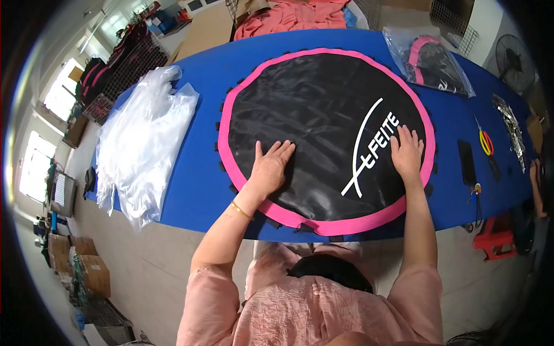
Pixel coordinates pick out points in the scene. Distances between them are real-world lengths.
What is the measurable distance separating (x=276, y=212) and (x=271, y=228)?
1.84 inches

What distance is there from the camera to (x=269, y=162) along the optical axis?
1.413 ft

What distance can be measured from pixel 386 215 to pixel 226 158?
1.546 feet

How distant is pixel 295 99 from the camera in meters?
0.578

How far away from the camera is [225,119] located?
0.587m

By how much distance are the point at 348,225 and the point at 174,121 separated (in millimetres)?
710

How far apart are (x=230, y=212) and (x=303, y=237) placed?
18.2 centimetres

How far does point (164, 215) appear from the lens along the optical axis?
1.664 ft

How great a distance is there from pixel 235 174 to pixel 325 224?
0.921 feet

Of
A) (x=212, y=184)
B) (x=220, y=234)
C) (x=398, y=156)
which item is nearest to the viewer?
(x=220, y=234)

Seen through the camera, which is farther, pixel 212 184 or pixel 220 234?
pixel 212 184

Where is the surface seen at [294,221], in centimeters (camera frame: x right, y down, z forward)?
(2.6, 12.0, 41.3)

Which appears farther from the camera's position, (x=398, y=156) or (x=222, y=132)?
(x=222, y=132)

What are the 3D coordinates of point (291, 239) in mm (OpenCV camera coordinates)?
(20, 169, 420)

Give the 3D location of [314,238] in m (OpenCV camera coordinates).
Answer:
(0.076, 0.163, 0.407)

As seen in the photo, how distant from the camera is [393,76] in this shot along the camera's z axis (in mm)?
522

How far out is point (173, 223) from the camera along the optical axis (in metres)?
0.504

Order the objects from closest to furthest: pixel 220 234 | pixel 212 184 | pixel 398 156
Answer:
pixel 220 234 < pixel 398 156 < pixel 212 184

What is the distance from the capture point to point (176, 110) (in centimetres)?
61.4

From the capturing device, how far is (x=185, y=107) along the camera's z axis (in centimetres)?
62.0

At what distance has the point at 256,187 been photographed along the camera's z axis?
38.9 cm

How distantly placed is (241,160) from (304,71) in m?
0.425
